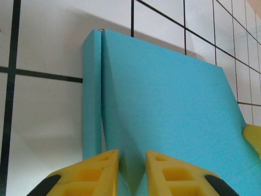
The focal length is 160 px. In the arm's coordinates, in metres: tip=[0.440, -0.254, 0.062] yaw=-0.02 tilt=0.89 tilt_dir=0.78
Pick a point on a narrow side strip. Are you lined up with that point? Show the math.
Narrow side strip: at (92, 98)
Spot straight below the gripper: (132, 157)
Error right in the image ≈ -0.011 m
Error up in the image ≈ 0.037 m
Image right, in the arm's axes = (cos(yaw), sin(yaw)) = (cos(-0.02), sin(-0.02)) = (1.000, -0.020)
Image up, in the arm's axes = (-sin(yaw), cos(yaw)) = (0.020, 1.000)
Move = error right · image right + error up · image up = -0.011 · (1.000, -0.020) + 0.037 · (0.020, 1.000) = (-0.010, 0.037) m
Target = tip + move = (0.440, -0.254) + (-0.010, 0.037) = (0.430, -0.217) m
Length of the move = √((-0.010)² + 0.037²) = 0.038 m
Lined up (within 0.02 m)? 0.038 ≥ 0.02, so no
